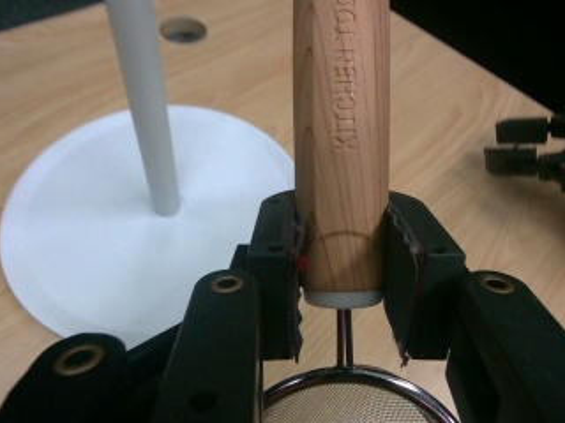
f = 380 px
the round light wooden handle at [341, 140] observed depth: 3.6 inches.
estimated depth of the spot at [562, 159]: 10.7 inches.
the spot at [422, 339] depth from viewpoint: 3.1 inches.
